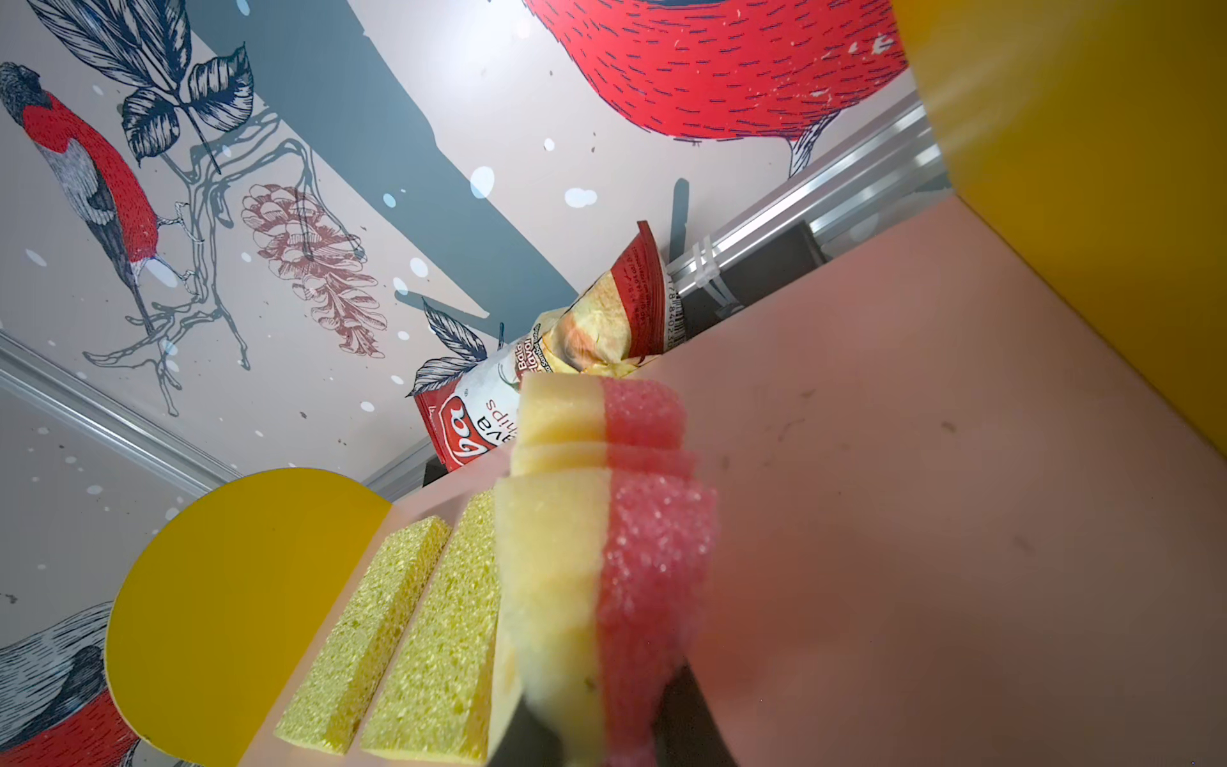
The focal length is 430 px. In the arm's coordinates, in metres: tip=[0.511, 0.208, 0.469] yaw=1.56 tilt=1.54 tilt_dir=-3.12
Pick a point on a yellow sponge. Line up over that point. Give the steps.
Yellow sponge: pixel (326, 709)
Spot straight below the gripper: (719, 717)
Offset right in the picture ≈ -0.221 m
Offset up in the picture ≈ 0.063 m
Picture right, in the arm's axes = (cos(yaw), sin(yaw)) = (cos(1.56), sin(1.56)) = (0.011, 1.000)
Picture up, in the arm's axes = (-sin(yaw), cos(yaw)) = (-1.000, 0.011)
Move = offset right × picture right + offset up × picture up = -0.221 × (0.011, 1.000) + 0.063 × (-1.000, 0.011) = (-0.065, -0.220) m
New position = tip + move = (0.511, 0.208) + (-0.065, -0.220) = (0.446, -0.012) m
Distance to move = √((-0.065)² + (-0.220)²) = 0.229 m
Lined up already (within 0.02 m)? 0.229 ≥ 0.02, so no
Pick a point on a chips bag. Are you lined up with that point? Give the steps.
Chips bag: pixel (620, 326)
Spot straight below the gripper: (719, 717)
Offset right in the picture ≈ 0.001 m
Offset up in the picture ≈ 0.174 m
Picture right, in the arm's axes = (cos(yaw), sin(yaw)) = (cos(1.56), sin(1.56)) = (0.011, 1.000)
Picture up, in the arm's axes = (-sin(yaw), cos(yaw)) = (-1.000, 0.011)
Move = offset right × picture right + offset up × picture up = 0.001 × (0.011, 1.000) + 0.174 × (-1.000, 0.011) = (-0.174, 0.003) m
New position = tip + move = (0.511, 0.208) + (-0.174, 0.003) = (0.337, 0.211) m
Distance to move = √((-0.174)² + 0.003²) = 0.174 m
Lined up (within 0.02 m)? 0.174 ≥ 0.02, so no
